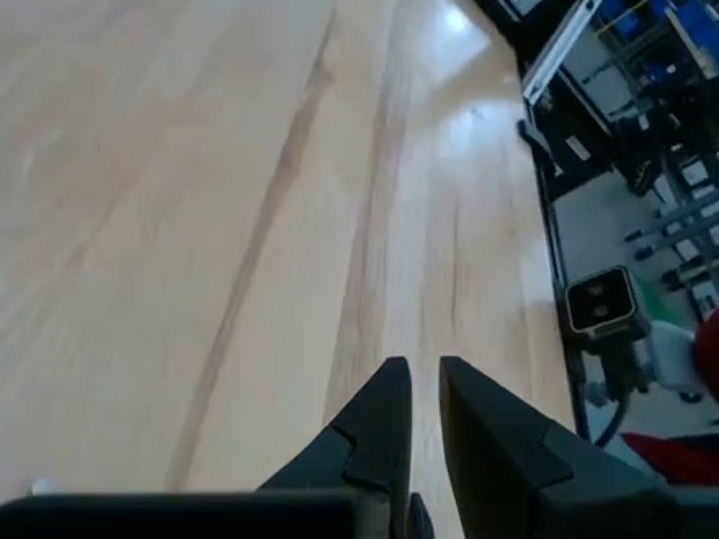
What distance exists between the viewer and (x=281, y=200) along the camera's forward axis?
23.0cm

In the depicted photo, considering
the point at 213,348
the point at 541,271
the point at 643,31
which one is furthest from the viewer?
the point at 643,31

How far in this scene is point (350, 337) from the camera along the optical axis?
22.1cm

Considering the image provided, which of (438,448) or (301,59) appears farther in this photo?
(301,59)

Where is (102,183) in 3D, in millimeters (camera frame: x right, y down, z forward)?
(-83, -28, 173)

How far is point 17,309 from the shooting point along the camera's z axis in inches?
5.47

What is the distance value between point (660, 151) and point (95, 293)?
0.78 m

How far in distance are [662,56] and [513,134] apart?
526.5 centimetres

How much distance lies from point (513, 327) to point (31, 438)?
0.866ft

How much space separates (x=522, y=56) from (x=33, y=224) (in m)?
0.62

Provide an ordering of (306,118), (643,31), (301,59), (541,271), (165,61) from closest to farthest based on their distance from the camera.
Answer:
(165,61) → (306,118) → (301,59) → (541,271) → (643,31)

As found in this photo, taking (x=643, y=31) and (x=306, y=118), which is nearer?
(x=306, y=118)

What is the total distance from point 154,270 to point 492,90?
42.9 centimetres

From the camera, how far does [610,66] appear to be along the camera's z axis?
4.92 m

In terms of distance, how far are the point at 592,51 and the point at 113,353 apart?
5.68 m

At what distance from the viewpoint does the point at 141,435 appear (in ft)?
0.48

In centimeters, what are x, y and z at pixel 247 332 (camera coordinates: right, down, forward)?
(-3.9, 2.2, 18.6)

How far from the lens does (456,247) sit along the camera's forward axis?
0.32 metres

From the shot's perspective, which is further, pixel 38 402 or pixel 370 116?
pixel 370 116

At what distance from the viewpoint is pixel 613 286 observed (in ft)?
1.16

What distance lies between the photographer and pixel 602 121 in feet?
2.38

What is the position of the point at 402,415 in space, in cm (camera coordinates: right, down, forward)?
(0.6, 2.2, 7.8)

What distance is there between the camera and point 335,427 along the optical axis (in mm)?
74
